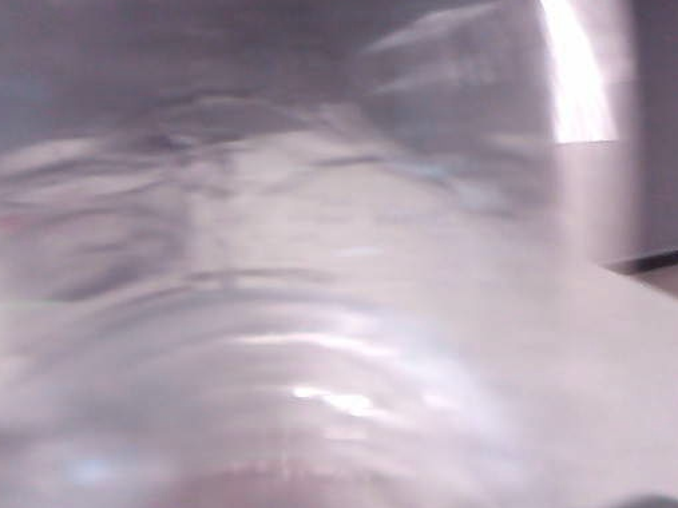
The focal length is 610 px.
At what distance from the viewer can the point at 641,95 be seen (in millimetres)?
1560

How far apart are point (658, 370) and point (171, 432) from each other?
0.721 feet

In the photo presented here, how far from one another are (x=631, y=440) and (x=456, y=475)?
0.253 ft

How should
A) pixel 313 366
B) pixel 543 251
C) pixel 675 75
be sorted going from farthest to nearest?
pixel 675 75
pixel 543 251
pixel 313 366

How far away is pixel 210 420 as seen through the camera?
0.235 m

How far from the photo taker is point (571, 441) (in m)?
0.246

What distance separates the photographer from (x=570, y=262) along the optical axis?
38.4 cm

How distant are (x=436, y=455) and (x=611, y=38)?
4.837ft

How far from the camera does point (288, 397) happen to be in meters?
0.247

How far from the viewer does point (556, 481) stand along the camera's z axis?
0.227 meters

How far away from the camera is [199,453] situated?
222mm

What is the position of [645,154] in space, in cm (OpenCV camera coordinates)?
(81.2, -26.5, 165.2)

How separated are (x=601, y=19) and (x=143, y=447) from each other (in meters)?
1.495

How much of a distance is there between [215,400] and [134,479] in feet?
0.142

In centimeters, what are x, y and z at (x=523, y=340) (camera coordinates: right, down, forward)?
(9.2, 4.3, 30.8)

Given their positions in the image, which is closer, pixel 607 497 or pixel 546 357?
pixel 607 497

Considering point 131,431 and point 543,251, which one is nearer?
point 131,431

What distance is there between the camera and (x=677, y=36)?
1.524m

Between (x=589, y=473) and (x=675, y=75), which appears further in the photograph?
(x=675, y=75)

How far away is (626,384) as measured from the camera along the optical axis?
0.280m

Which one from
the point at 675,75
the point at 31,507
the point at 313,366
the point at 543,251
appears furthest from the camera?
the point at 675,75

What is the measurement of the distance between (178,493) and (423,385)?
111mm

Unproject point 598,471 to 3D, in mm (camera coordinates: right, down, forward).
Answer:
(98, 82, 236)
